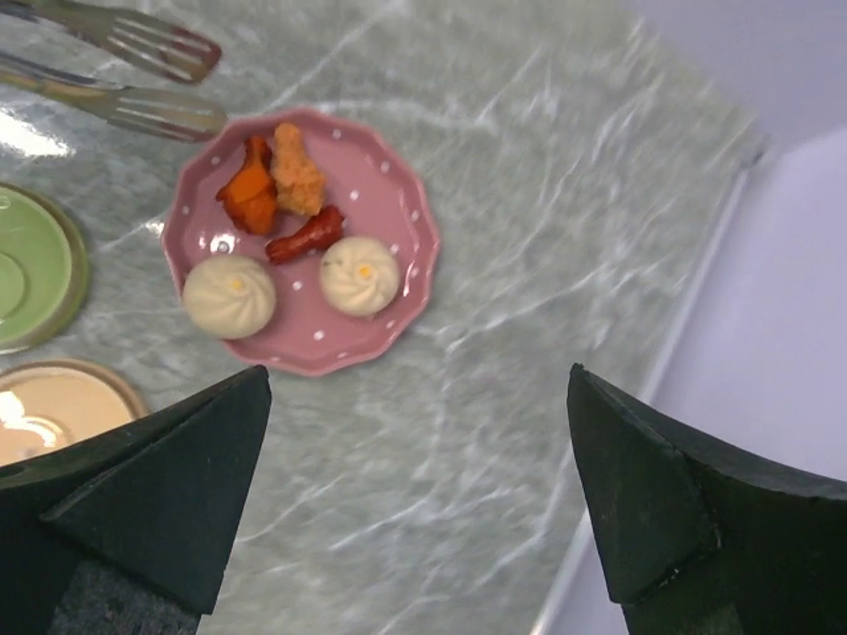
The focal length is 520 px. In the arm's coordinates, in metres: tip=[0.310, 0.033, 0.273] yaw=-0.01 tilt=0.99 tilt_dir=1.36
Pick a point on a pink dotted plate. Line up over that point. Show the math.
Pink dotted plate: at (397, 212)
Where the gripper would land: (328, 366)
Gap right in the image ≈ 0.053 m
Gap up in the image ≈ 0.123 m
Image right, in the arm's axes = (cos(yaw), sin(yaw)) = (cos(-0.01), sin(-0.01)) = (1.000, -0.010)
Image up, in the arm's axes = (-sin(yaw), cos(yaw)) = (0.010, 1.000)
Move = gap right × image right + gap up × image up = 0.053 × (1.000, -0.010) + 0.123 × (0.010, 1.000) = (0.054, 0.122) m
Goal = tip + move = (0.310, 0.033) + (0.054, 0.122) = (0.364, 0.155) m
Distance to move = √(0.054² + 0.122²) = 0.133 m
Lined up before moving (within 0.02 m)? 0.133 ≥ 0.02, so no
